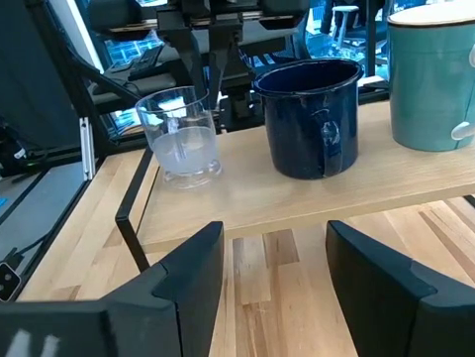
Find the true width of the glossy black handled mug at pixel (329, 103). Probably around 8.2 cm.
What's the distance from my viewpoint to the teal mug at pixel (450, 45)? It's roughly 25.0 cm from the lens.
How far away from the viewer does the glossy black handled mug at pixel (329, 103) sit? It's roughly 26.2 cm from the lens.
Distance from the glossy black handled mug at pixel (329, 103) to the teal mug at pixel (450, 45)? 10.4 cm
